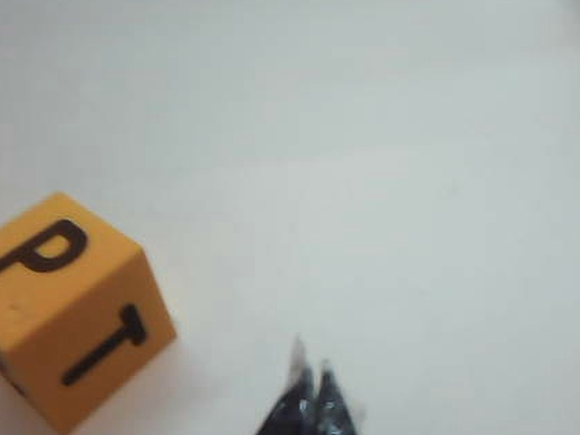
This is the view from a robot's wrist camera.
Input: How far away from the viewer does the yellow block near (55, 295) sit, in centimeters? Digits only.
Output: 19.8
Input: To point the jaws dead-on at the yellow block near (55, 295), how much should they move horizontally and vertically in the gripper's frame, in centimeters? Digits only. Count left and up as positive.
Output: [9.3, -6.2]
